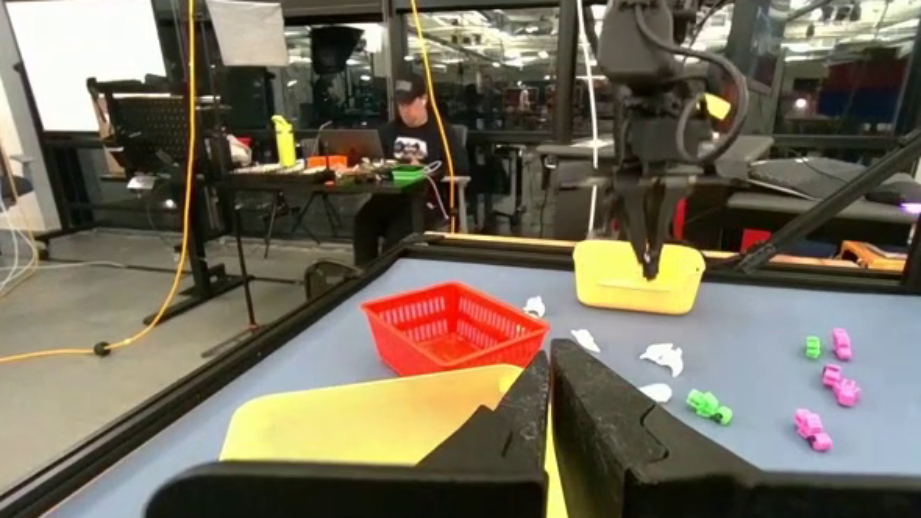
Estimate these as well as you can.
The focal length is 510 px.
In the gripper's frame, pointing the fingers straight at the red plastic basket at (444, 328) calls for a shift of 5.9cm to the left and 18.1cm down.
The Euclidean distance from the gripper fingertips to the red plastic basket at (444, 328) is 43.6cm.
